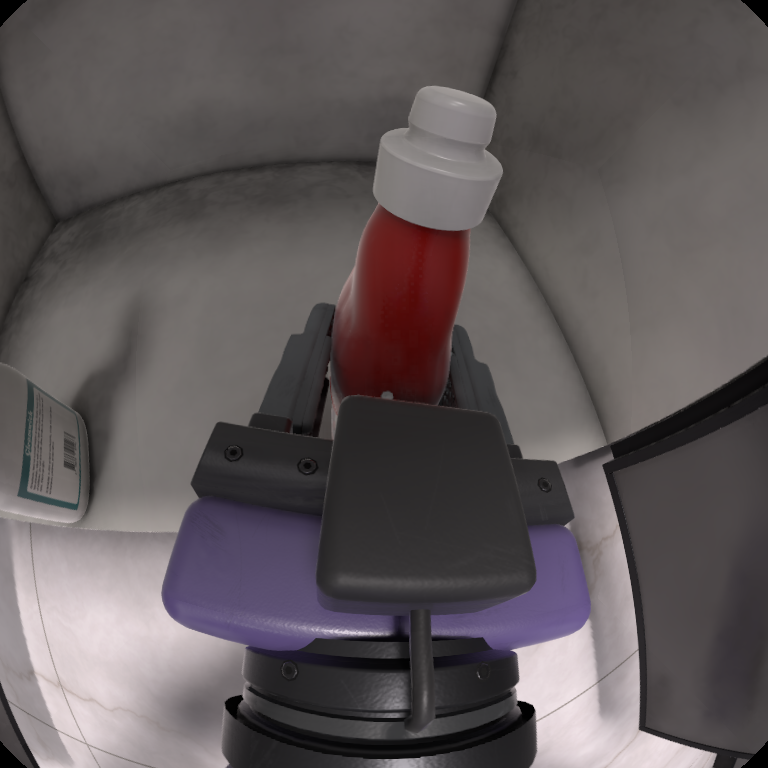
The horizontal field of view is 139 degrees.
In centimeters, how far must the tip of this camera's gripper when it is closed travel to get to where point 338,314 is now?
4.1

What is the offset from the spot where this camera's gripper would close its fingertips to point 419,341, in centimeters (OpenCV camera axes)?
(0.9, 1.1, -6.4)

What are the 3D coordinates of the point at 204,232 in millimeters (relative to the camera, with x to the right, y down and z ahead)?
(-226, -191, 322)

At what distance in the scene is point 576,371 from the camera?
311 millimetres

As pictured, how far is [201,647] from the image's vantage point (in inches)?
8.49

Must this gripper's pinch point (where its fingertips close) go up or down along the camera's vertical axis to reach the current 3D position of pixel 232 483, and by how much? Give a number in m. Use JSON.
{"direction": "down", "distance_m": 0.045}

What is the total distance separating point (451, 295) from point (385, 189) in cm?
3.5

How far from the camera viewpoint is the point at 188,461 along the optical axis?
0.212 m

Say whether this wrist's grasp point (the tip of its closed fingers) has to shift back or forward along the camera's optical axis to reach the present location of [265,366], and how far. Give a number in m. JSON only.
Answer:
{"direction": "forward", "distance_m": 0.102}

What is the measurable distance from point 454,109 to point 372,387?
8.3 cm

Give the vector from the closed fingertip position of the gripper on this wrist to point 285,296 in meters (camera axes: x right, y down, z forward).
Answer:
(-0.099, -0.063, 0.137)

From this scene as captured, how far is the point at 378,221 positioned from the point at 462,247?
0.023m

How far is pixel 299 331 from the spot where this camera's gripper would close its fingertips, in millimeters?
147

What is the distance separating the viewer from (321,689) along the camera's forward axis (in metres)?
0.032

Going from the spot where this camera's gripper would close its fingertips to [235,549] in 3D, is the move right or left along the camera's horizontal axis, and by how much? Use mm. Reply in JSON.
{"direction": "left", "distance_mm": 30}

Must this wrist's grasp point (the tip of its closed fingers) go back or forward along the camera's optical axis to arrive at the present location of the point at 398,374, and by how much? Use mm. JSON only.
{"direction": "back", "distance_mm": 57}

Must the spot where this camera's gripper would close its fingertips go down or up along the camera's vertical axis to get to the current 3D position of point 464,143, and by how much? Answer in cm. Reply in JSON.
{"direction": "up", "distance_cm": 2.6}

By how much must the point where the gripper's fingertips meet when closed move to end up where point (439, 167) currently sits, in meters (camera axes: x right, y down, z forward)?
(0.010, -0.020, -0.103)

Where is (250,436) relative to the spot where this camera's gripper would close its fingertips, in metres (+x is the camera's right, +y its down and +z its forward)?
(-0.034, 0.036, -0.086)

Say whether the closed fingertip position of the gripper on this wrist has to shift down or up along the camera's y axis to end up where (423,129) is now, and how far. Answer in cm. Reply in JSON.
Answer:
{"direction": "up", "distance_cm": 2.9}
